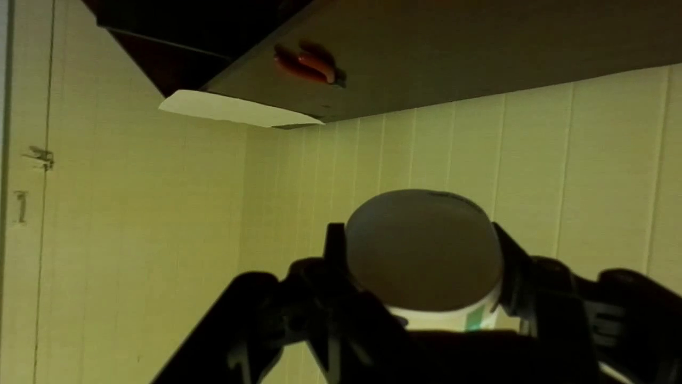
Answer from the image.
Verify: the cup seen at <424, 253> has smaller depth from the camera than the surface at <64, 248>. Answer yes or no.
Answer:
yes
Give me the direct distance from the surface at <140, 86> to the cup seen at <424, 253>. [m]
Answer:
1.233
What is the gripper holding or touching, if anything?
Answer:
A rounded, cup-like object
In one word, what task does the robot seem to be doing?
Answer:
Carrying
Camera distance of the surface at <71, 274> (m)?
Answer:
1.115
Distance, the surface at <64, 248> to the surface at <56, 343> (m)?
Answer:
0.272
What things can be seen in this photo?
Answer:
Black gripper, cup-like object, pale paneled wall, dark flat surface, red-orange object, white sheet-like piece, metal latch
